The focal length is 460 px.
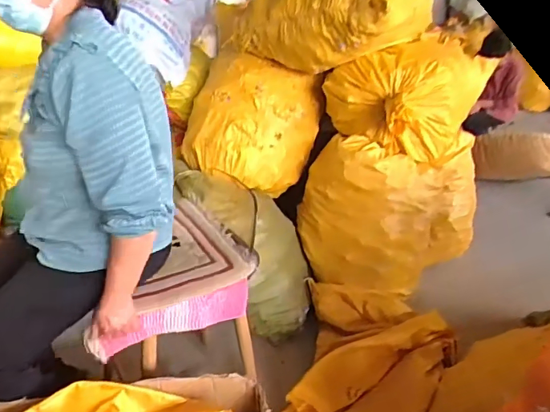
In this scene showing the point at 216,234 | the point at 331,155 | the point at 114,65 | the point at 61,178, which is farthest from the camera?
the point at 331,155

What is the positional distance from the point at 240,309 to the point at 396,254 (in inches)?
25.06

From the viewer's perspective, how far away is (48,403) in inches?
37.49

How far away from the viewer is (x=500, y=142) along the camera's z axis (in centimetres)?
262.8

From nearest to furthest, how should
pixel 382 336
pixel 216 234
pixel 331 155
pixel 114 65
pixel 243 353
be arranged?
pixel 114 65, pixel 216 234, pixel 243 353, pixel 382 336, pixel 331 155

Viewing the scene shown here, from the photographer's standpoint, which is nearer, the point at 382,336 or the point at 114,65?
the point at 114,65

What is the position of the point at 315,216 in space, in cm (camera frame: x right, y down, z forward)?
(15.4, 4.1, 177.1)

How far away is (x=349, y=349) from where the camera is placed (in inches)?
61.55

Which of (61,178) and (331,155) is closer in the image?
(61,178)

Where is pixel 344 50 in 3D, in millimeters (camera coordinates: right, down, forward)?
(227, -511, 1522)

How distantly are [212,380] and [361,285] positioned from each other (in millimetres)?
748

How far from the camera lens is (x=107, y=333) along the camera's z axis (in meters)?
0.938

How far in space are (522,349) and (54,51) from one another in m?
1.015

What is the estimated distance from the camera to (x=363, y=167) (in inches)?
61.75

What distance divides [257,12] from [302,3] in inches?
8.06

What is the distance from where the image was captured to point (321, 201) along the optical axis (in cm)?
174.1

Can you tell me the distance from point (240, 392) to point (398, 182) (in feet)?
2.951

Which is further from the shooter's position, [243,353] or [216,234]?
[243,353]

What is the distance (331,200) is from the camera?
167.9cm

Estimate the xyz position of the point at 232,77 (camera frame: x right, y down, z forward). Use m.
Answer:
(-0.157, -0.479, 1.729)

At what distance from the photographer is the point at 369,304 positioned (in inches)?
63.02

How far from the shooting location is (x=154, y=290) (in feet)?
3.406

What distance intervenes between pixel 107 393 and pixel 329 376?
2.618ft
